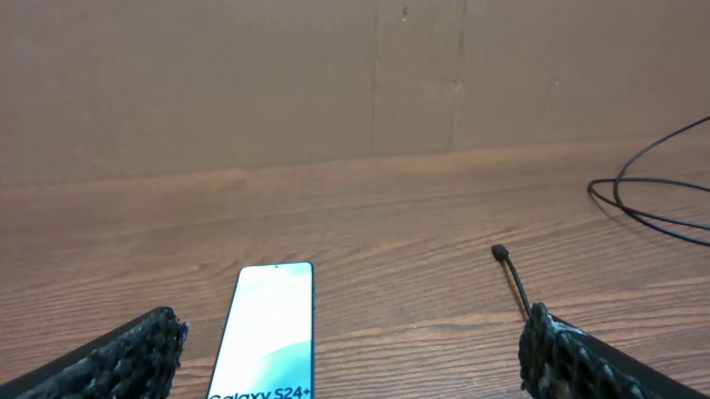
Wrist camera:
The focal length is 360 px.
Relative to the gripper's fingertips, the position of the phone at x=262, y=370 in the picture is lower.
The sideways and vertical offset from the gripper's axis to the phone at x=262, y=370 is 6.9 centimeters left and 15.8 centimeters down.
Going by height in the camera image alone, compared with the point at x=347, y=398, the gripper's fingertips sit higher.
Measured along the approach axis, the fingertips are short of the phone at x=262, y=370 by 11.2 centimeters.
